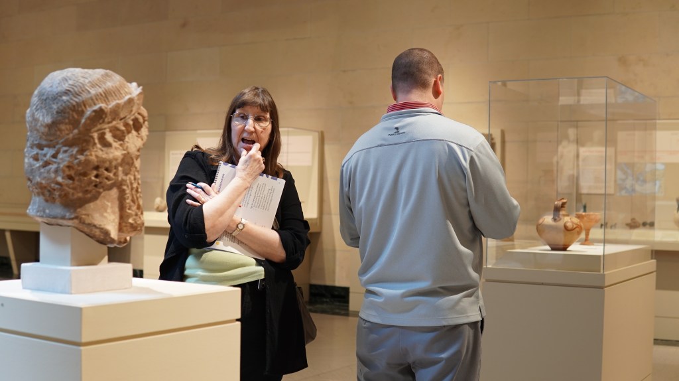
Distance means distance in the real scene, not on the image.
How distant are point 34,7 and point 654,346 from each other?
33.8ft

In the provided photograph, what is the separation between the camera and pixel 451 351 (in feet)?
8.44

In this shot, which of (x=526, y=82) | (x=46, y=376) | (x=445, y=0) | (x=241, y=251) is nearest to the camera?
(x=46, y=376)

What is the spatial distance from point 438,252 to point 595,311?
1.67 metres

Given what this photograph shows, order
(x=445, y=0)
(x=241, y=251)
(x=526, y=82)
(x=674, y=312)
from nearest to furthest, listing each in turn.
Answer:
(x=241, y=251)
(x=526, y=82)
(x=674, y=312)
(x=445, y=0)

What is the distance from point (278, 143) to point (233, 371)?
1013 mm

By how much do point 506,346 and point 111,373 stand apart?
9.00 ft

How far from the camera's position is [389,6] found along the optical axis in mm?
8742

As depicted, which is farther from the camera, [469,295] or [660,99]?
[660,99]

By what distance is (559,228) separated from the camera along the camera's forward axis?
4293 mm

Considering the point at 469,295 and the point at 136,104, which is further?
the point at 469,295

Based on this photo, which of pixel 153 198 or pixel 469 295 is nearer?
pixel 469 295

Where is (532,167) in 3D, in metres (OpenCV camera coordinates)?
(1.15, -0.14, 4.50)

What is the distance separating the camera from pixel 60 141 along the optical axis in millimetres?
1903

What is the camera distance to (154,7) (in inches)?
420

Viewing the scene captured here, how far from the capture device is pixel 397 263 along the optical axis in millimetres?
2664

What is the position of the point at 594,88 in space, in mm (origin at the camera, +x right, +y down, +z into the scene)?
(1432, -572, 4250)

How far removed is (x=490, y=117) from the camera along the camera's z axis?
14.8 ft

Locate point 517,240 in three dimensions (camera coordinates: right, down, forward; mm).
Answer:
(1016, 286, 4316)

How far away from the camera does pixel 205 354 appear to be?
79.4 inches

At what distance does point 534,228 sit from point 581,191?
13.8 inches

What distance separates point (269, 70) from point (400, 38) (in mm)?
1858

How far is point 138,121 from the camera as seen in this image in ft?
6.73
